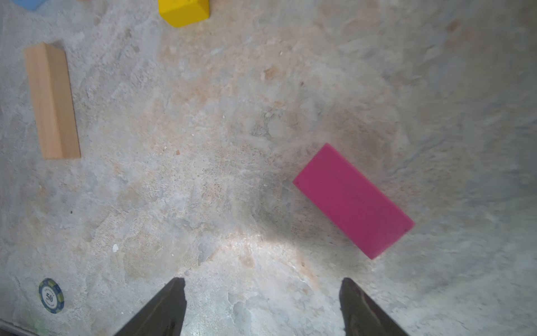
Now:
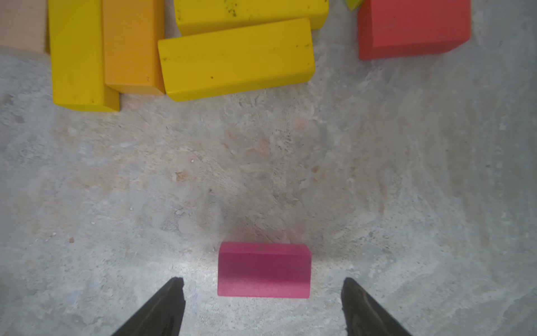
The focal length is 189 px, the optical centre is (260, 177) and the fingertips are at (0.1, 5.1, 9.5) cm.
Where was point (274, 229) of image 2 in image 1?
[384, 121]
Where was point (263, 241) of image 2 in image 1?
[369, 139]
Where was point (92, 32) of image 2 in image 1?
out of view
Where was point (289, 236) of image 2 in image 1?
[406, 129]
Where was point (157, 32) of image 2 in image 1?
out of view
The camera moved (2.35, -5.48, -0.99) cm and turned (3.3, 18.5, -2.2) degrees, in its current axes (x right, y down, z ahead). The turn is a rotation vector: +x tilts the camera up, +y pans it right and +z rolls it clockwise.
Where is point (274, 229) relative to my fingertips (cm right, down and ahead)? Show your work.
Match in image 1: (384, 121)
Lens distortion: small, but non-square pixels can throw off triangulation
Estimated depth: about 13.4 cm
Right of the camera: about 1.0 cm
Down from the camera: about 3.4 cm
Offset = (right, down, depth) - fingertips = (1.0, 3.4, 13.4) - (0.1, 5.1, 9.5) = (0.9, -1.7, 3.9) cm
Between the fingers? no
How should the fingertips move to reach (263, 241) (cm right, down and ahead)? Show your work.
Match in image 1: (369, 139)
Lens distortion: small
With the camera's turn undone = (369, 139) rotated by (-3.3, -18.5, 2.2) degrees = (299, 157)
Shift in y = 157 - 241 = -84 px
Pixels from centre = 157 - 177 = -20 px
Depth = (focal length * move down - pixels from centre * move ahead) / shift = (189 * (-5.48) - (-20) * (-0.99)) / (-84) = (-1035.72 - 19.8) / (-84) = -1055.52 / (-84) = 12.6 cm
Right of the camera: about 0.2 cm
Down from the camera: about 4.0 cm
Offset = (right, down, depth) - fingertips = (0.2, 4.0, 12.6) - (0.1, 5.1, 9.5) = (0.1, -1.1, 3.1) cm
Between the fingers? no
